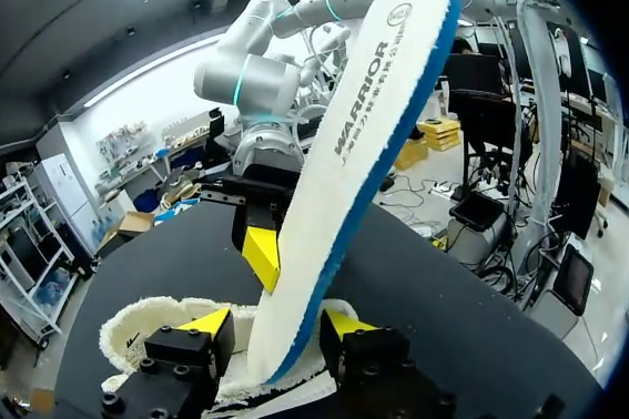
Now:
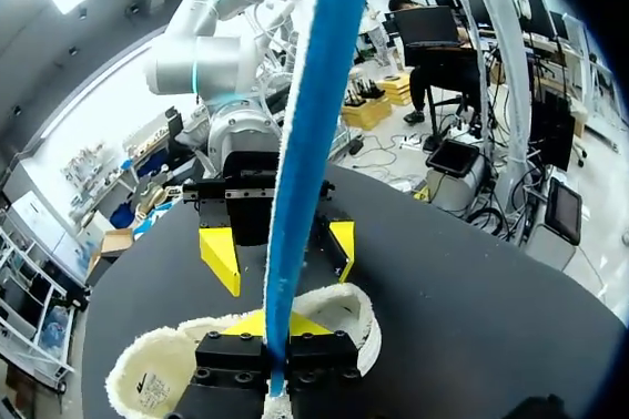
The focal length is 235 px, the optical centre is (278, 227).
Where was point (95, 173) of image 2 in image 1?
[130, 154]
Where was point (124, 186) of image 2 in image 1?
[155, 173]
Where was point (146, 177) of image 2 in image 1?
[179, 170]
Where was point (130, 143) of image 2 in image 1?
[169, 133]
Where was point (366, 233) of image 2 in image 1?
[369, 261]
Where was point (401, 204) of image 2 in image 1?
[410, 242]
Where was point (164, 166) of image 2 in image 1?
[198, 163]
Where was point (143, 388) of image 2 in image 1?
[132, 345]
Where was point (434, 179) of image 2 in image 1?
[454, 228]
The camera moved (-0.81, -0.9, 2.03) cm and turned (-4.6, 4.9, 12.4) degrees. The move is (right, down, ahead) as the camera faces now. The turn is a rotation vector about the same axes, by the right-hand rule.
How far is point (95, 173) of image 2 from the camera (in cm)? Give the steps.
Same point in image 1: (130, 154)
Lens distortion: too large to triangulate
Depth ≈ 344.5 cm
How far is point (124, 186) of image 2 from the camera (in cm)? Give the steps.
Same point in image 1: (155, 173)
Lens distortion: too large to triangulate
Depth ≈ 367.0 cm
